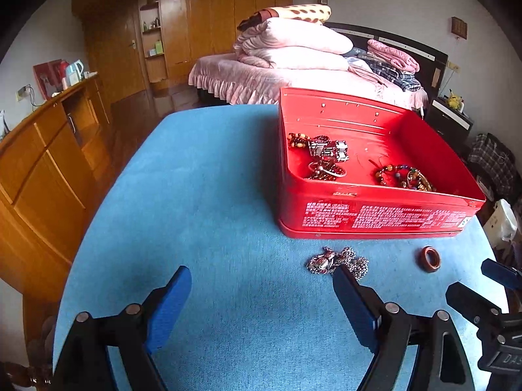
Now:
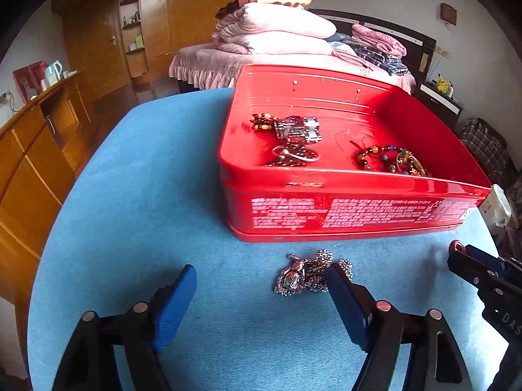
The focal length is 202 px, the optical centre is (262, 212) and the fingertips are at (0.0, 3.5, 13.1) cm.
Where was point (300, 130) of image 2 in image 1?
[330, 150]
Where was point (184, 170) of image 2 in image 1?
[231, 177]
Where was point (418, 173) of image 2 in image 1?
[425, 188]
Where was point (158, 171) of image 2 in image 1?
[207, 177]
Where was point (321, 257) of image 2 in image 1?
[346, 252]
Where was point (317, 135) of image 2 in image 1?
[345, 156]
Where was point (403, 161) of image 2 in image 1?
[413, 178]
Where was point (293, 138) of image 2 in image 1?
[326, 157]
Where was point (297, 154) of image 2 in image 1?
[329, 171]
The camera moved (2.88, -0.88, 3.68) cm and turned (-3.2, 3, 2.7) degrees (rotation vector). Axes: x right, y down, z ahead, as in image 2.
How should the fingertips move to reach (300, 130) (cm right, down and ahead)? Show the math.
Match in image 1: (330, 150)
Lens distortion: too large to triangulate
Depth ≈ 16.7 cm
Right of the camera ≈ 3.4 cm
Down from the camera ≈ -7.3 cm
Offset = (right, down, depth) - fingertips = (3.4, -7.3, 16.7) - (0.0, 3.5, 13.1) = (3.4, -10.8, 3.6) cm
Is that point where the fingertips would close? no
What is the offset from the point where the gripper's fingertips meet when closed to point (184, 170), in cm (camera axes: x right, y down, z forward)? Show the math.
Match in image 1: (231, 177)
Lens distortion: too large to triangulate
Depth ≈ 18.6 cm
Right of the camera ≈ -7.7 cm
Down from the camera ≈ -4.1 cm
Offset = (right, down, depth) - fingertips = (-7.7, -4.1, 18.6) - (0.0, 3.5, 13.1) = (-7.7, -7.6, 5.5) cm
Is that point where the fingertips would close? no
